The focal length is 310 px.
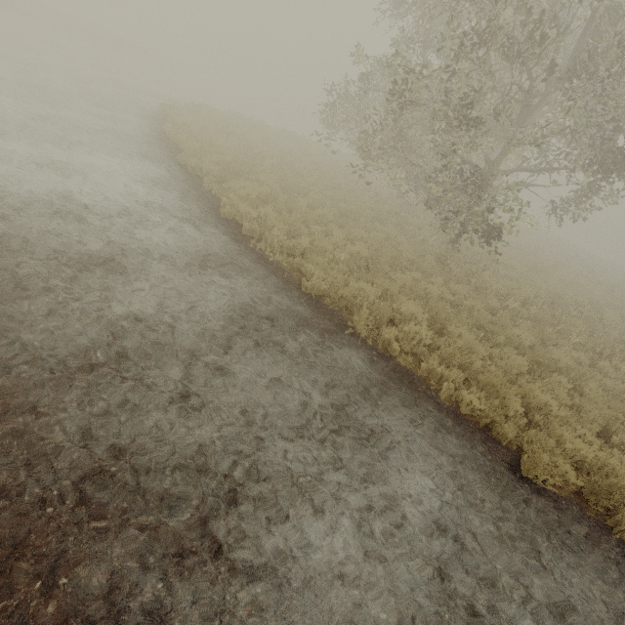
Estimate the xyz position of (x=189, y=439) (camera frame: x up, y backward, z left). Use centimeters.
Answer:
(-150, -367, 144)

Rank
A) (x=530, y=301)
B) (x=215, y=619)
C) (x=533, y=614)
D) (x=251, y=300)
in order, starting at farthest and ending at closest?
(x=530, y=301)
(x=251, y=300)
(x=533, y=614)
(x=215, y=619)

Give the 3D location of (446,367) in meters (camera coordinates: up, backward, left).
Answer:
(-1.20, -6.79, -2.92)

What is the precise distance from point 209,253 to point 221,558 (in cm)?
583

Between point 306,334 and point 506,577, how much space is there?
433cm

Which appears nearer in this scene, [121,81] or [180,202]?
[180,202]

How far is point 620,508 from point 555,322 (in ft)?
22.4

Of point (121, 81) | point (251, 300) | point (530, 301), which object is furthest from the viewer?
point (121, 81)

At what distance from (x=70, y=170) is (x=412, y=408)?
10.1 metres

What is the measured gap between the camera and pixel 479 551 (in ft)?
12.6

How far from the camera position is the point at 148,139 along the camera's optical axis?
41.6 ft

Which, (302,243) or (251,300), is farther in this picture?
(302,243)

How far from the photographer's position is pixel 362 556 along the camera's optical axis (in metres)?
3.35

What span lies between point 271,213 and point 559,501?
28.7ft

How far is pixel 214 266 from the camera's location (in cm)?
683

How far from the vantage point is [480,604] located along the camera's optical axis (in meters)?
3.40

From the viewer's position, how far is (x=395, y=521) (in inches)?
148

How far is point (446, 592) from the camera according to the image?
3.37 meters

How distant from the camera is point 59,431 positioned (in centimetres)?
325

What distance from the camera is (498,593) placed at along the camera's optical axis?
11.6 ft

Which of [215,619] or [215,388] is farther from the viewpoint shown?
[215,388]

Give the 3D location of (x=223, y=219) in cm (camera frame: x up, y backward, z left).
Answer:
(266, -890, 254)

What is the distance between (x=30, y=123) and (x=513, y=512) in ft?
51.5
